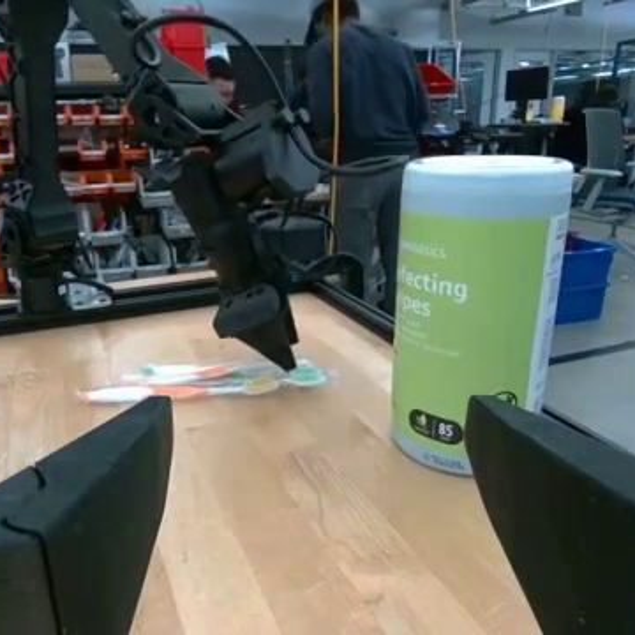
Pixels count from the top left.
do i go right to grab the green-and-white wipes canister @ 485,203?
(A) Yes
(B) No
A
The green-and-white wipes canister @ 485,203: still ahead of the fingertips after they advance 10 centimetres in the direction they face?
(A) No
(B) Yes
B
